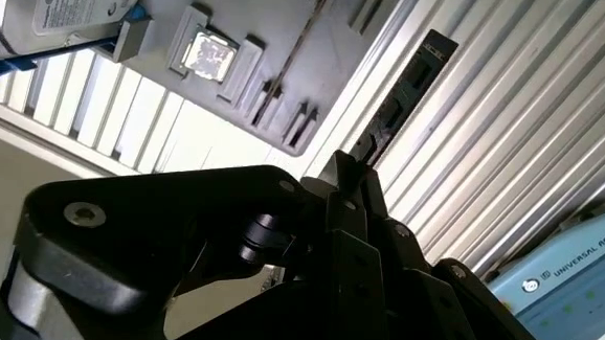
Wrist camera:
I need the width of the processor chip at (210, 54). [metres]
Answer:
0.034 metres
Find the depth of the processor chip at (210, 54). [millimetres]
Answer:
328 millimetres
